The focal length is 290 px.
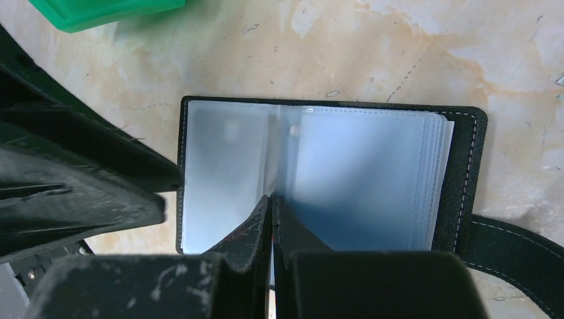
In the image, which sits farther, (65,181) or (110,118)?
(110,118)

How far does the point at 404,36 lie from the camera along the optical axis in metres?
0.121

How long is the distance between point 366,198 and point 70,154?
120 mm

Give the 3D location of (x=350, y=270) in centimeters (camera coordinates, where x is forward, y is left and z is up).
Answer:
(3.3, -0.8, -1.2)

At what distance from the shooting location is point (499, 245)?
0.351 ft

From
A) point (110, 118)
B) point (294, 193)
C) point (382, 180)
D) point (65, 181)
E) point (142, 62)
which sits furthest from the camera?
point (110, 118)

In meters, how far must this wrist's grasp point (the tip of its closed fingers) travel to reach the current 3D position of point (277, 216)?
0.034

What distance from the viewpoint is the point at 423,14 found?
11.7 cm

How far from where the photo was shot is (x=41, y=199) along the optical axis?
0.346 ft

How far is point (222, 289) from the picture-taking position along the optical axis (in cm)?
3.5

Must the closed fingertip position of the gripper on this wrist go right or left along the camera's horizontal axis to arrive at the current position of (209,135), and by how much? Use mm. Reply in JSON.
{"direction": "left", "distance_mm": 40}

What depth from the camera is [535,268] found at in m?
0.102

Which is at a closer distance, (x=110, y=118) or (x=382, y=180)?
(x=382, y=180)

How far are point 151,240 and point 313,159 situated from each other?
147 mm

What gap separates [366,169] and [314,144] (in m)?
0.028

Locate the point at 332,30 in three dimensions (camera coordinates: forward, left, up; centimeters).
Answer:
(13.6, -2.4, 6.2)

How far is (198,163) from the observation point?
17.6 cm

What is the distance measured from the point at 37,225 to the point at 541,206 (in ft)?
0.625

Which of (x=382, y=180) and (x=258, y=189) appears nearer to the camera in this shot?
(x=382, y=180)

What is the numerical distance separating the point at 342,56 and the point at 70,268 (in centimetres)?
13.0

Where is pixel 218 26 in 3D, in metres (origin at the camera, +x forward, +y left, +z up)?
(0.170, 0.038, 0.080)

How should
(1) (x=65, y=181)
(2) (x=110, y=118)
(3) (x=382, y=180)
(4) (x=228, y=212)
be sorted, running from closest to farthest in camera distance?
(1) (x=65, y=181) < (3) (x=382, y=180) < (4) (x=228, y=212) < (2) (x=110, y=118)

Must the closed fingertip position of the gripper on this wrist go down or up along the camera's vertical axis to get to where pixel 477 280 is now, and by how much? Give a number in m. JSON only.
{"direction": "down", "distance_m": 0.026}

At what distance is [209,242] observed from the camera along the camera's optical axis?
175 mm

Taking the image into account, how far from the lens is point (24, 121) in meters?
0.119

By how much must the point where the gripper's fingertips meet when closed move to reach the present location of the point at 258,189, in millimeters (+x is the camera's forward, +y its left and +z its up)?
(7, 9, 5)

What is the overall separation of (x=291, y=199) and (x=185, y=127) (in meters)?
0.085
